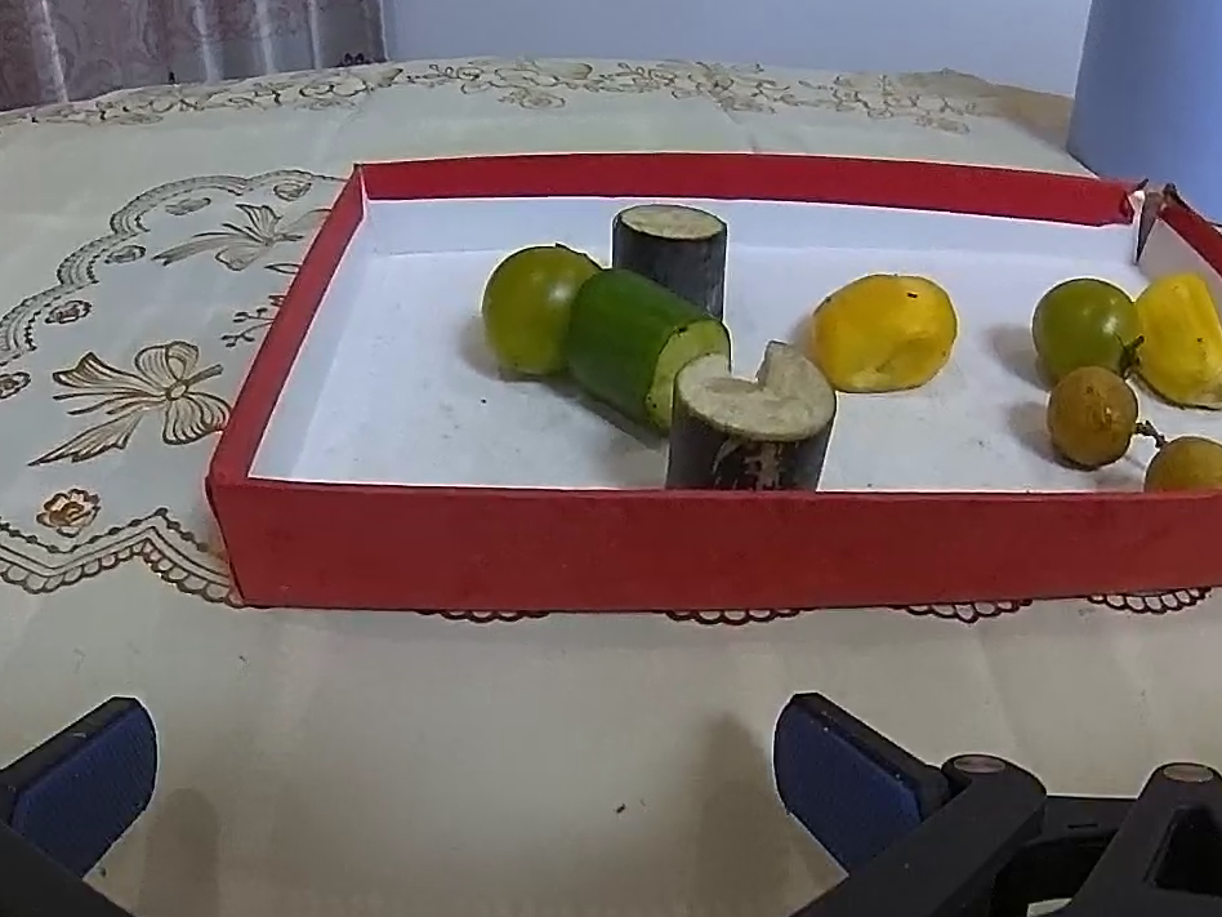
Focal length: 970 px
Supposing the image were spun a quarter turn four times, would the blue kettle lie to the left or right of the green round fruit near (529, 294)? Right.
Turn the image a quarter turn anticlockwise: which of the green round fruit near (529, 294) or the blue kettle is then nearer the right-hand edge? The green round fruit.
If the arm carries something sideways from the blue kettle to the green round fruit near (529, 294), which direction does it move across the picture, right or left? Left.
